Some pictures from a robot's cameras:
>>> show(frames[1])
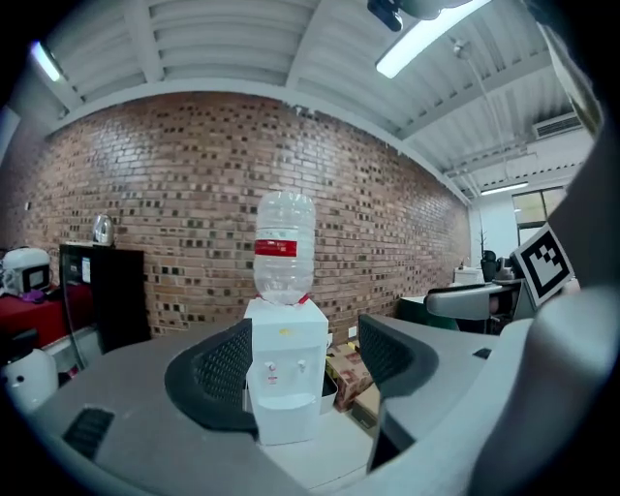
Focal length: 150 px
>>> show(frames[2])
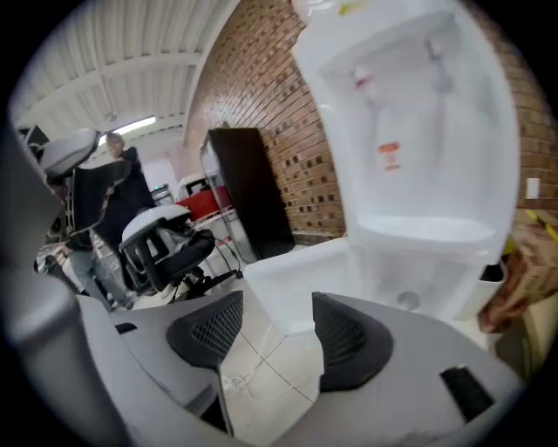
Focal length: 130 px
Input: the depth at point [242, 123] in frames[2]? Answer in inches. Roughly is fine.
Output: Approx. 39 in.
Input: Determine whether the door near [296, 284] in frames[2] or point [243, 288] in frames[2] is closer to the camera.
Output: The door near [296, 284] in frames[2].
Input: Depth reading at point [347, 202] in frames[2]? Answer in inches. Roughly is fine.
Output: Approx. 10 in.
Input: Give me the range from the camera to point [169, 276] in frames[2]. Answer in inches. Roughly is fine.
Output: Approx. 18 in.
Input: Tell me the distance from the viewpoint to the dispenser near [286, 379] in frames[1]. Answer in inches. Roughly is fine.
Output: Approx. 18 in.
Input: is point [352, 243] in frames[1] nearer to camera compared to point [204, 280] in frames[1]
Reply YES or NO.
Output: NO.
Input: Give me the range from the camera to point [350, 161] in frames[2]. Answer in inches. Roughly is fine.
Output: Approx. 8 in.
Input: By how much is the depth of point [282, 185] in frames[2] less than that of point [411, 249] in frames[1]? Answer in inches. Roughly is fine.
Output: 20 in.
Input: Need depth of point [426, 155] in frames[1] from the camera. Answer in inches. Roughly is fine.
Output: Approx. 79 in.
